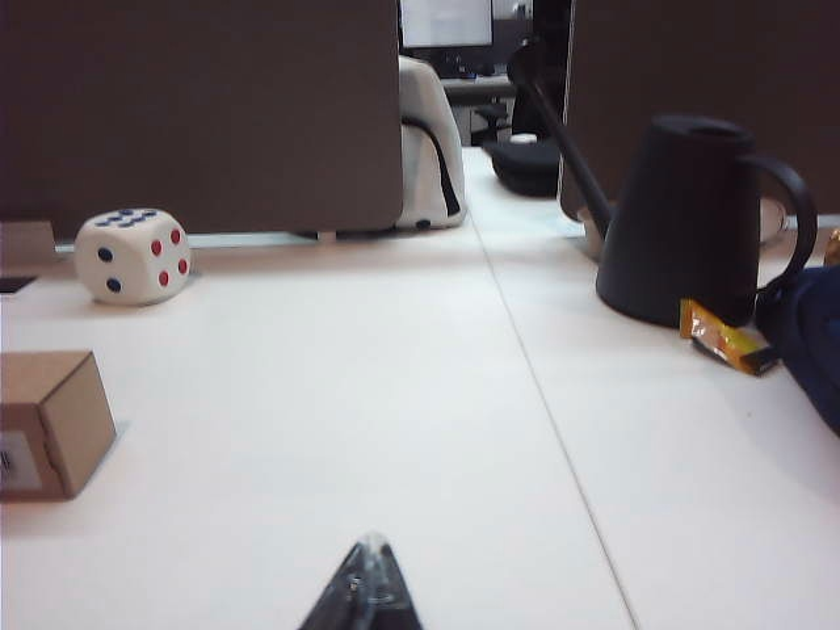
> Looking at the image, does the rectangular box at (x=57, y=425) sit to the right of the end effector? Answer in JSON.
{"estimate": false}
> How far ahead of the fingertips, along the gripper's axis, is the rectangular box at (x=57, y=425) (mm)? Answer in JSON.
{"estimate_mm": 187}
